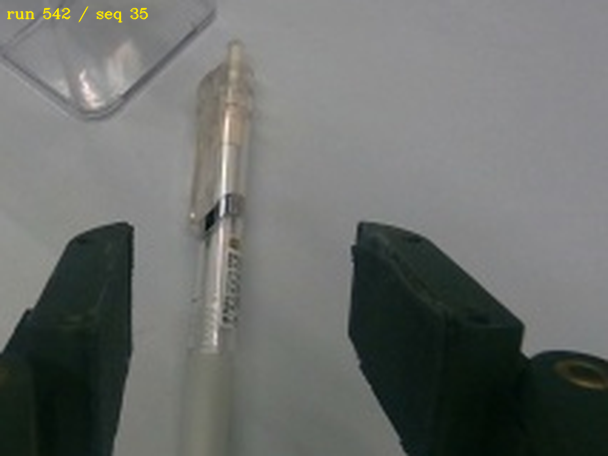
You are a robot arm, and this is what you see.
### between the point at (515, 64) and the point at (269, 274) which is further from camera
My answer is the point at (515, 64).

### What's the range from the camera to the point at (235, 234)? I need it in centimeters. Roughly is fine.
Its depth is about 16 cm.

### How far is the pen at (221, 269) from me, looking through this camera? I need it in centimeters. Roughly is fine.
Its depth is about 16 cm.

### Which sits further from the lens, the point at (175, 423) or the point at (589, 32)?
The point at (589, 32), I'd say.

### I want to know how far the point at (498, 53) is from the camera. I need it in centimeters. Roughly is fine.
Looks like 20 cm.

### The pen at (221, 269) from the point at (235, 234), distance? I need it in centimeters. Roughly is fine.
It comes to 1 cm.

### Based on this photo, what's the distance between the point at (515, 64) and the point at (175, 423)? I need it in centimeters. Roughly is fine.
Roughly 15 cm.

